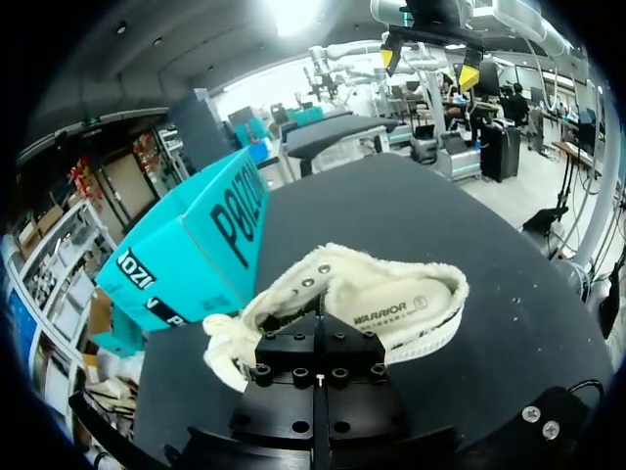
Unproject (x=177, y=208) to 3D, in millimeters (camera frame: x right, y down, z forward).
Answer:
(-426, -99, 512)

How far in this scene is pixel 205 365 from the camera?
0.209 metres

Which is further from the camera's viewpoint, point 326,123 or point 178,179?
point 178,179

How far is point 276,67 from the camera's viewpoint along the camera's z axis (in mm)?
3415

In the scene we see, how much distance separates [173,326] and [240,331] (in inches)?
9.85

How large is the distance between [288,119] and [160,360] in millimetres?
5155

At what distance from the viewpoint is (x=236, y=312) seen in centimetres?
26.8

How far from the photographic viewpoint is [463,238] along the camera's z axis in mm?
240

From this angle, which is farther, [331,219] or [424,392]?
[331,219]

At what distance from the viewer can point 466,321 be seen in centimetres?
15.8

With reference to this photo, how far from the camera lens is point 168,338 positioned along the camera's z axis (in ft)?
0.855

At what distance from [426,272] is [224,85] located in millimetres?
5439

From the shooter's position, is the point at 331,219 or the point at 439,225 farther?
the point at 331,219

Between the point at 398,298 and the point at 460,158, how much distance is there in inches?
74.79

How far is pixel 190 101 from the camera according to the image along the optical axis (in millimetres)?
1056

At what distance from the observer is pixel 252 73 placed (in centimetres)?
342.5

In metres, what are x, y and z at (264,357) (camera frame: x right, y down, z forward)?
(-0.021, 0.046, 0.070)

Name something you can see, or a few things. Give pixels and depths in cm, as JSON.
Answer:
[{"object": "sneaker", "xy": [391, 305], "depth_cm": 18.1}, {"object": "shoebox", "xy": [210, 246], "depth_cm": 22.1}]
